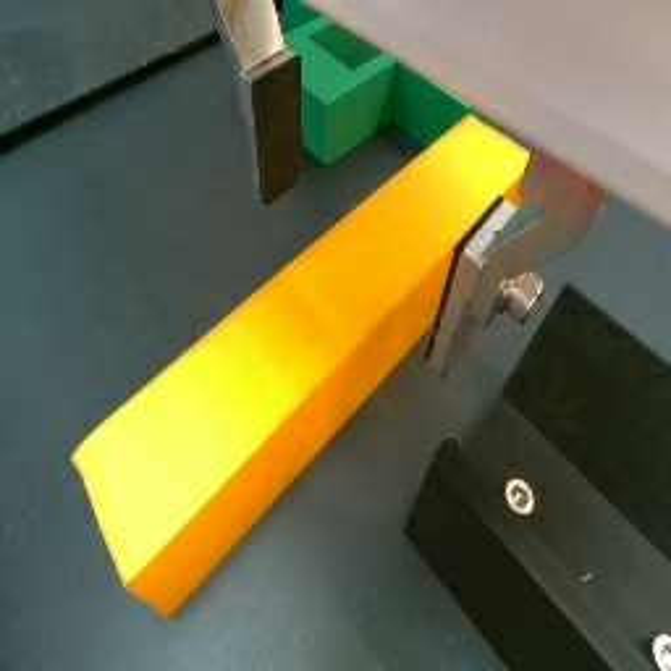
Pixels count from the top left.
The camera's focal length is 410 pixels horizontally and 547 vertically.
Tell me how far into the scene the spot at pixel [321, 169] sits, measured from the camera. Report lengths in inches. 9.4 inches, roughly.
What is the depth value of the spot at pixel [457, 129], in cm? Maybe 19.2 centimeters.
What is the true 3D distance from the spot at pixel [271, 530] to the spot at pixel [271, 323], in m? Looks like 0.056 meters.
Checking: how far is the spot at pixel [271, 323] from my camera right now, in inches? It's 5.6 inches away.
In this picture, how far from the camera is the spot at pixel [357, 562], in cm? 14.2 centimeters from the camera.
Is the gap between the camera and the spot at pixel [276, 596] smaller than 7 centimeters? No
